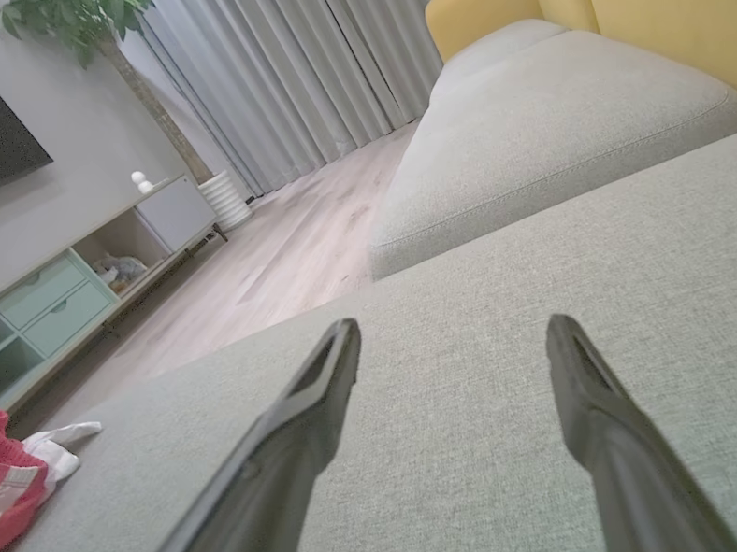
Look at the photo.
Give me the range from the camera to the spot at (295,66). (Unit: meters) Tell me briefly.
The range from the camera to the spot at (295,66) is 3.68 m.
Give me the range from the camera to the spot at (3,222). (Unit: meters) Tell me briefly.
The range from the camera to the spot at (3,222) is 2.49 m.
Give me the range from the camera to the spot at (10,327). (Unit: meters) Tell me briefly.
The range from the camera to the spot at (10,327) is 2.01 m.
